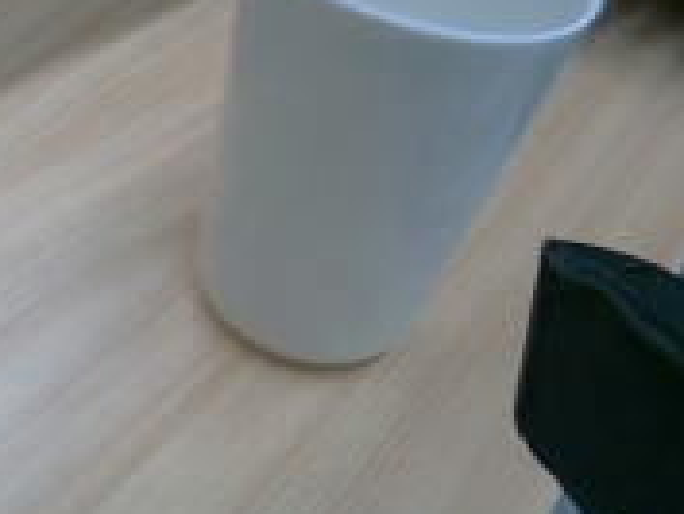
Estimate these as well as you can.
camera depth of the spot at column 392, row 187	19 cm
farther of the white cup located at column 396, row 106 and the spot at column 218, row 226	the spot at column 218, row 226
